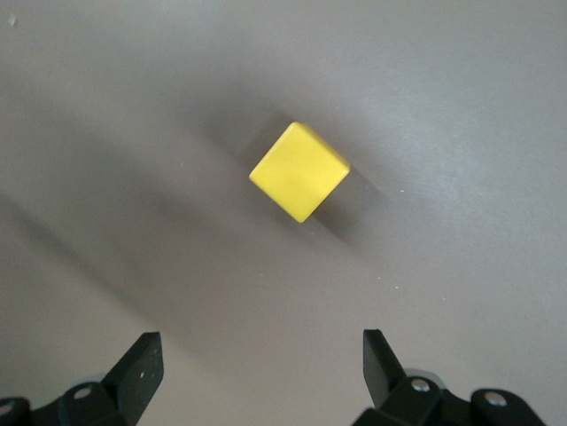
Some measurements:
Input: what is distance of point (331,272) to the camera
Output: About 0.294 m.
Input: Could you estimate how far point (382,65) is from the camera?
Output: About 0.253 m.
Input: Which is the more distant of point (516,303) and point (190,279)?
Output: Point (190,279).
